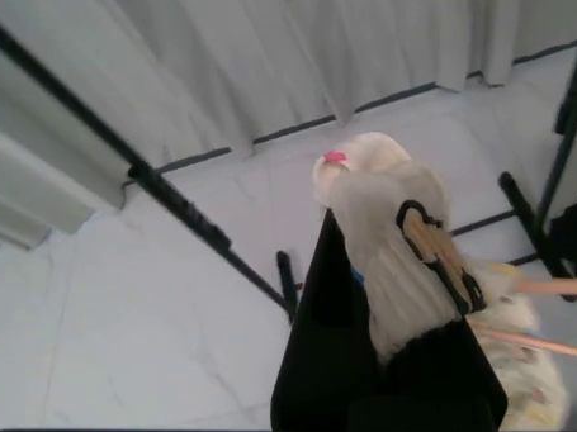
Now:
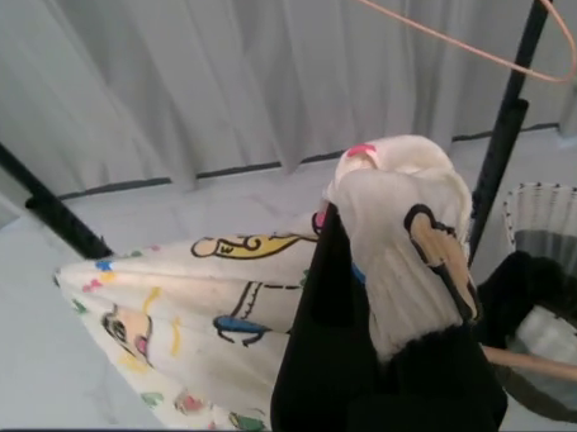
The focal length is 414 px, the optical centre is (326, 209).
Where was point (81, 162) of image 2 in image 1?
[145, 146]
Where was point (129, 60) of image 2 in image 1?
[175, 33]
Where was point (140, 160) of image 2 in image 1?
[197, 135]
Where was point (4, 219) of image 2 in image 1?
[83, 216]
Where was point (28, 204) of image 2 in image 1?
[130, 174]
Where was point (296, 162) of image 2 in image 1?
[349, 113]
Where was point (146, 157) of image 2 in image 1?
[203, 131]
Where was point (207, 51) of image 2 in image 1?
[249, 10]
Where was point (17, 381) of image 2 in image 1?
[128, 352]
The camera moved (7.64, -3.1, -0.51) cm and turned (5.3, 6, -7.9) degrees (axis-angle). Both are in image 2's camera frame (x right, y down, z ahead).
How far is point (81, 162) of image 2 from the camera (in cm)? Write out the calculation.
Same point in image 1: (145, 146)
Lens distortion: small
Corrected for the turn = (145, 146) rotated by (-5.3, -6, 7.9) degrees = (102, 154)
Shift in x = 102 - 81 = 21 px
Pixels from centre = 102 - 326 = -224 px
Depth = (focal length * move right - pixels from centre * move ahead) / shift = (414 * 7.64 - (-224) * (-0.51)) / 21 = (3162.96 - 114.24) / 21 = 3048.72 / 21 = 145.2 cm
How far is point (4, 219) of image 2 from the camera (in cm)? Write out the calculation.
Same point in image 1: (83, 216)
Lens distortion: too large to triangulate
Depth ≈ 145.9 cm
